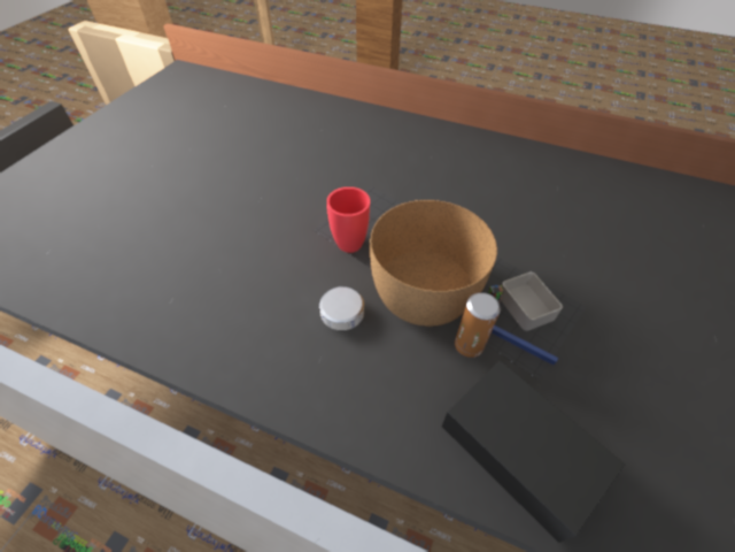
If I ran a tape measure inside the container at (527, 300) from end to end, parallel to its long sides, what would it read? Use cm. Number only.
9
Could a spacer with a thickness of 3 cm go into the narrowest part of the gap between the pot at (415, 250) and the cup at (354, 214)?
Yep
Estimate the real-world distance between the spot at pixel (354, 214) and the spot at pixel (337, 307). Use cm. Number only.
19
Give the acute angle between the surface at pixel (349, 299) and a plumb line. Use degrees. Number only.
90
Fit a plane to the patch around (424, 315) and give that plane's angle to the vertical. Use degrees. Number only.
10
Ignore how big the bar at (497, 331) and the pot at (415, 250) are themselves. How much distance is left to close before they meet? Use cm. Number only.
3
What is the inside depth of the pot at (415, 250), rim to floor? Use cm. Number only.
13
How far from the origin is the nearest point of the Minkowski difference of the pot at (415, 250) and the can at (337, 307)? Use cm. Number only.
3
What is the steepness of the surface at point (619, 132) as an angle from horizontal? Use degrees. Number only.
90
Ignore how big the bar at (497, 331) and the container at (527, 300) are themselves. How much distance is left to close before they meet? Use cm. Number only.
3
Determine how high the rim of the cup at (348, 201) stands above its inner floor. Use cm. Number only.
12
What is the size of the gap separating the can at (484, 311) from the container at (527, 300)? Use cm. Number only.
9
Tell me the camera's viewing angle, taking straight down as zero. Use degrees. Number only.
39
